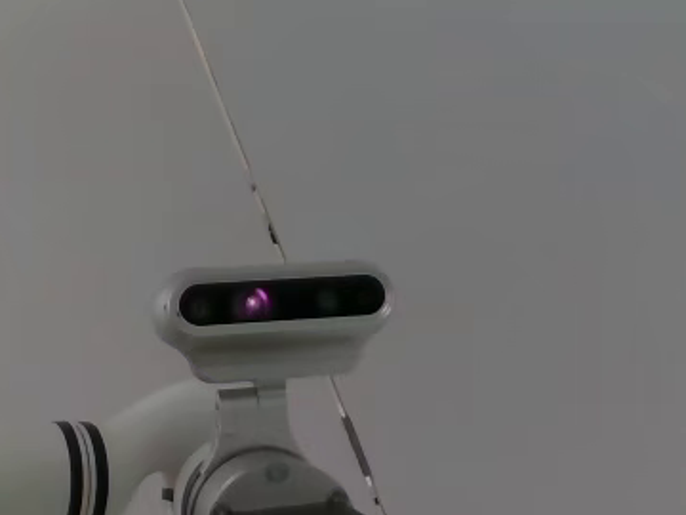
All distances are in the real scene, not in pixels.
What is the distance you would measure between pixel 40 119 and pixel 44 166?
29mm

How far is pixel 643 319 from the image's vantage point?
77.7 centimetres

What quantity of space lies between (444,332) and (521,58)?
185mm

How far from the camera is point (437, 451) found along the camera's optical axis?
30.07 inches

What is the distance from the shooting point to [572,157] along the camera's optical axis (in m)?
0.762

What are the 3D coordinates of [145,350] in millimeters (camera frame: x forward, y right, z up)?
(730, -125, -59)

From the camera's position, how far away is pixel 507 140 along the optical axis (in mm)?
755

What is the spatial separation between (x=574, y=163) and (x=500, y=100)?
65 mm

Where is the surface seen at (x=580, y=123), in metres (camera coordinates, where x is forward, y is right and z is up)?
(0.761, 0.155, 0.088)

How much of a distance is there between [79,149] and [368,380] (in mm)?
235

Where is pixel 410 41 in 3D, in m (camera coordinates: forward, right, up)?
(0.742, 0.043, 0.139)

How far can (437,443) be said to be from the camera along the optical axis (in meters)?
0.763

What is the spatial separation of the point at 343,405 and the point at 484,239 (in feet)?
0.470

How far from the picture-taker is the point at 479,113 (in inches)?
29.56

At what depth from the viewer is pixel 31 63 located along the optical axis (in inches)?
27.54

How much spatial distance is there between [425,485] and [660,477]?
0.524 ft

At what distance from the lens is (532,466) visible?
0.774m

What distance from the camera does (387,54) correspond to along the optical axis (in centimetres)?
74.1
